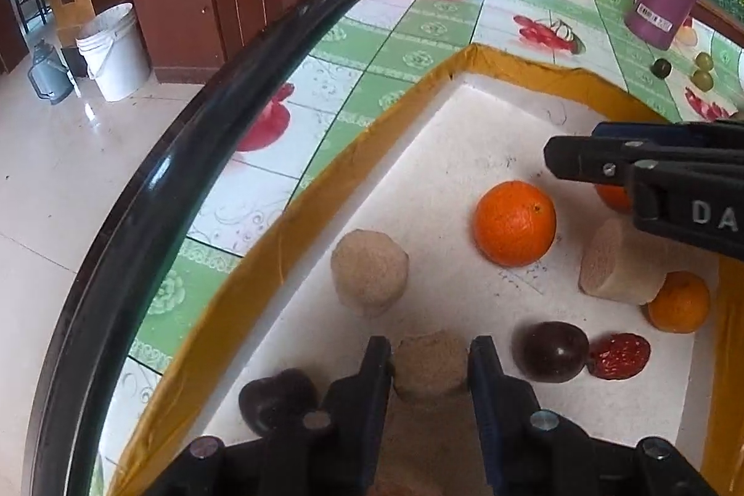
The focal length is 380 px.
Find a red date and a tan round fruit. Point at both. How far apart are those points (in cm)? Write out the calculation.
Red date: pixel (620, 354), depth: about 13.6 cm
Tan round fruit: pixel (431, 366), depth: about 11.1 cm
Gap across the image: about 7.8 cm
Depth gap = 13.6 - 11.1 = 2.5 cm
Total distance = sqrt(gap across the image^2 + depth gap^2) = sqrt(7.8^2 + 2.5^2) = 8.2 cm
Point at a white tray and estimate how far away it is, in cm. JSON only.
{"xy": [736, 380], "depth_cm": 11.6}
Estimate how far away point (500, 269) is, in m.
0.162
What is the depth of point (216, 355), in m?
0.102
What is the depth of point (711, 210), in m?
0.069
